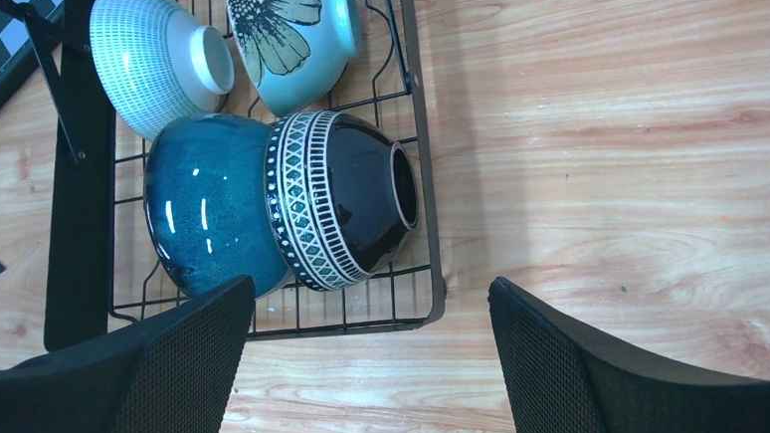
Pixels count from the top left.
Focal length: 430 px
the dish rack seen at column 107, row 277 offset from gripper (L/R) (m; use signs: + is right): -0.229
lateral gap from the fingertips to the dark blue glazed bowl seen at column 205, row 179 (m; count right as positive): -0.087
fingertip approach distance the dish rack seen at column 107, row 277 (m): 0.118
